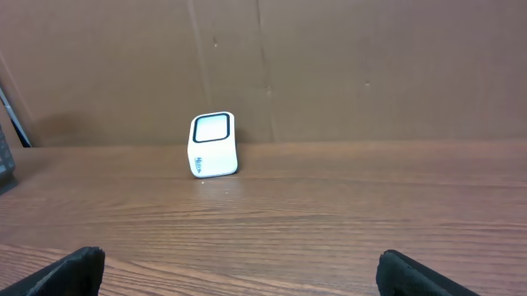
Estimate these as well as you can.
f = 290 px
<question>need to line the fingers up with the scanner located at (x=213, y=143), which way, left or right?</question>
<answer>Confirmed: left.</answer>
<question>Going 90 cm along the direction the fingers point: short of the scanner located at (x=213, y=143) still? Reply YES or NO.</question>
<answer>NO.</answer>
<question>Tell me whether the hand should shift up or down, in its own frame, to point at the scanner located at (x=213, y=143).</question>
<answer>It's down in the gripper's frame.</answer>
